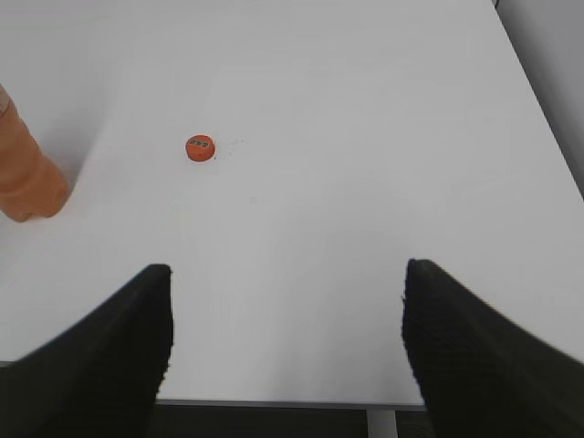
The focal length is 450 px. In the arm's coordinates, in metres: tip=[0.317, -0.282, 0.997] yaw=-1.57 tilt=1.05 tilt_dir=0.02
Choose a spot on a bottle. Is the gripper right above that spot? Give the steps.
Bottle: at (27, 178)
Going straight down, the gripper lands: below the image
Offset right in the image ≈ -0.238 m
Offset up in the image ≈ 0.212 m
Image right, in the arm's axes = (cos(yaw), sin(yaw)) = (cos(-1.57), sin(-1.57)) = (0.001, -1.000)
Image up, in the arm's axes = (-sin(yaw), cos(yaw)) = (1.000, 0.001)
Move = offset right × image right + offset up × image up = -0.238 × (0.001, -1.000) + 0.212 × (1.000, 0.001) = (0.212, 0.238) m
New position = tip + move = (0.317, -0.282) + (0.212, 0.238) = (0.529, -0.044) m
Length of the move = √(0.212² + 0.238²) = 0.319 m
Lined up (within 0.02 m)? 0.319 ≥ 0.02, so no
